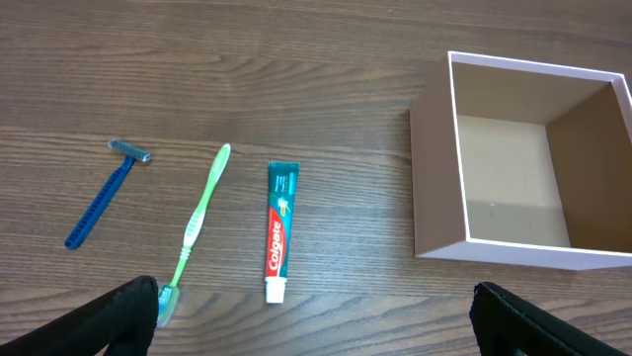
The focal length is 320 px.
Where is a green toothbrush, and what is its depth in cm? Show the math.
Pixel: (170, 292)
Edge pixels: (158, 326), (222, 147)
Size in pixels = √((222 − 158)² + (326 − 147)²) = 190 px
True size ≈ 18.5 cm
Distance from the camera = focal length × true size ÷ size in pixels = 320 × 18.5 ÷ 190 = 31.2 cm
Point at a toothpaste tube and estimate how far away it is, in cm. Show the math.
Pixel: (281, 171)
Edge pixels: (279, 303), (284, 164)
Size in pixels = √((284 − 279)² + (303 − 164)²) = 139 px
True size ≈ 14.3 cm
Distance from the camera = focal length × true size ÷ size in pixels = 320 × 14.3 ÷ 139 = 32.9 cm
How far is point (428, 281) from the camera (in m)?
0.331
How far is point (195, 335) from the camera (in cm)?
29.1
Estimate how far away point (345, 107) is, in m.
0.397
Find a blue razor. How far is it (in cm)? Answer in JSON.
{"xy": [134, 153], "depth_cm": 33.5}
